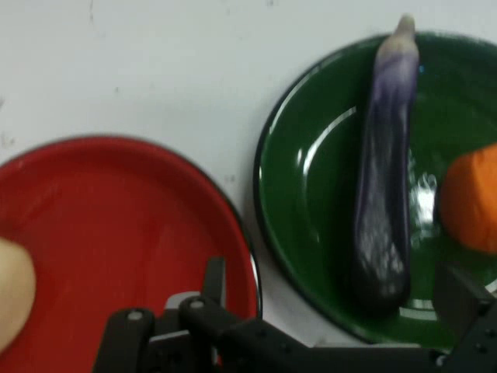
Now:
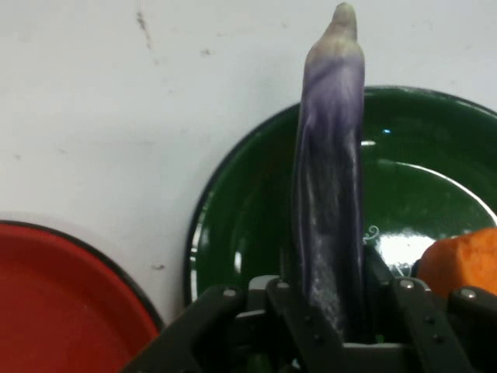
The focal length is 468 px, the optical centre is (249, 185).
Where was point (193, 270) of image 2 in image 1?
[261, 176]
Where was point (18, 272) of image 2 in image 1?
[124, 180]
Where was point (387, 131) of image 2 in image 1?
[421, 71]
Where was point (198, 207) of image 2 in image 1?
[264, 129]
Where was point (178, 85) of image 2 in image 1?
[244, 34]
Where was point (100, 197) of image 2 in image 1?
[183, 126]
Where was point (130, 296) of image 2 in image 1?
[215, 193]
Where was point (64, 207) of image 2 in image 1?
[155, 133]
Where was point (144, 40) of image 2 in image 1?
out of view
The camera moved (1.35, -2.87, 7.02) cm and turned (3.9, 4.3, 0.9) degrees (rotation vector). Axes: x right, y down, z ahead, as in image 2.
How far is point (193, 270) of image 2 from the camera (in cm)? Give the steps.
Match in image 1: (261, 176)
Lens distortion: small
With the camera's turn undone = (261, 176) rotated by (-3.9, -4.3, -0.9) degrees = (226, 208)
Shift in y = 208 − 270 = -62 px
Pixels from centre = 208 − 185 = 23 px
Depth = (focal length × move down − pixels from centre × move ahead) / shift = (468 × (-2.87) − 23 × 7.02) / (-62) = (-1343.16 − 161.46) / (-62) = -1504.62 / (-62) = 24.3 cm
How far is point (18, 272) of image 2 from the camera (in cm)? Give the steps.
Match in image 1: (124, 180)
Lens distortion: small
With the camera's turn undone = (124, 180) rotated by (-3.9, -4.3, -0.9) degrees = (85, 214)
Shift in x = 85 − 18 = 67 px
Pixels from centre = 85 − 249 = -164 px
Depth = (focal length × move right − pixels from centre × move ahead) / shift = (468 × 1.35 − (-164) × 7.02) / 67 = (631.8 − (-1151.28)) / 67 = 1783.08 / 67 = 26.6 cm
